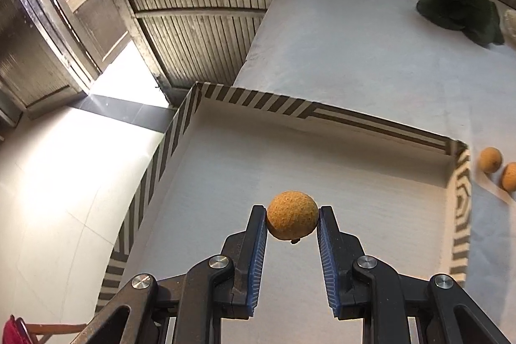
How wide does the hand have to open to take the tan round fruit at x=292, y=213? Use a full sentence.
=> From the image, the width of the tan round fruit at x=292, y=213 is estimated at 24 millimeters.
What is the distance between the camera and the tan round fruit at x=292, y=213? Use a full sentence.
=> Along the camera's viewing axis, the tan round fruit at x=292, y=213 is 111 millimeters out.
